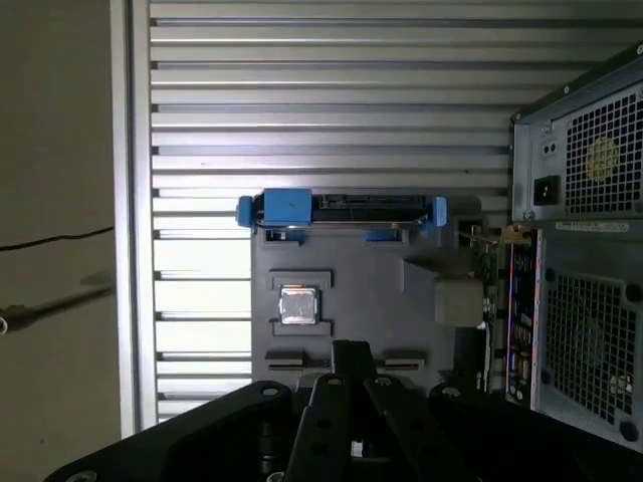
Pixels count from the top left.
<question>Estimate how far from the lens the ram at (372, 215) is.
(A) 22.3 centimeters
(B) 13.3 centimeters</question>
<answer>A</answer>
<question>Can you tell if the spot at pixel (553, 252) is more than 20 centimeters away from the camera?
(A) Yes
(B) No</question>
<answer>A</answer>
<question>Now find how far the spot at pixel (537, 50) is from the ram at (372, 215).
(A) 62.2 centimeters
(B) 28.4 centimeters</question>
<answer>B</answer>
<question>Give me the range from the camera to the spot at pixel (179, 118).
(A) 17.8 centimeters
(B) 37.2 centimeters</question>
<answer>B</answer>
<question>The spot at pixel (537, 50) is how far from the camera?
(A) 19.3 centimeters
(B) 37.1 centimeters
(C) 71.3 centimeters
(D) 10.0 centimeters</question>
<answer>B</answer>
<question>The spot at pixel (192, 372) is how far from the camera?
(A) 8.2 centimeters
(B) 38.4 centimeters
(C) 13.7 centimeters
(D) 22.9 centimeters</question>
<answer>B</answer>
